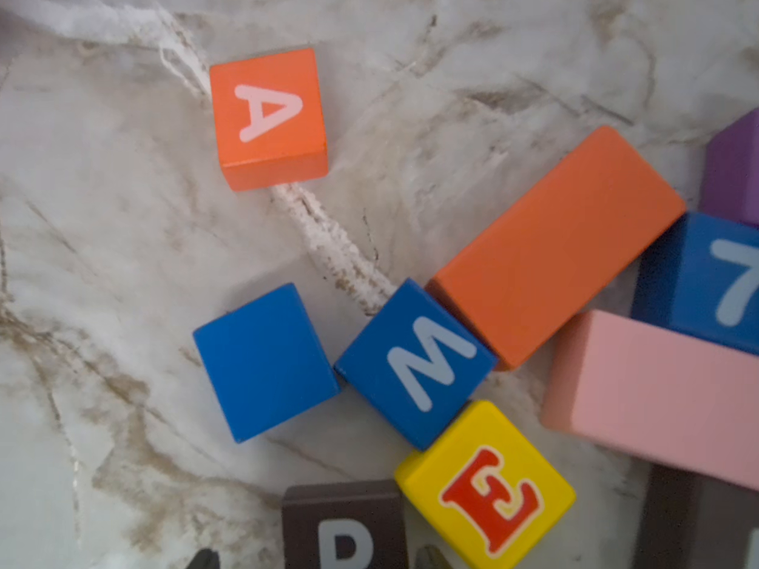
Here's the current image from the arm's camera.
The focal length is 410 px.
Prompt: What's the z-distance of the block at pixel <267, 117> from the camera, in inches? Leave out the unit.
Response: 4.4

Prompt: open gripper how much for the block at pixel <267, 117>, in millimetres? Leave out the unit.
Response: 29

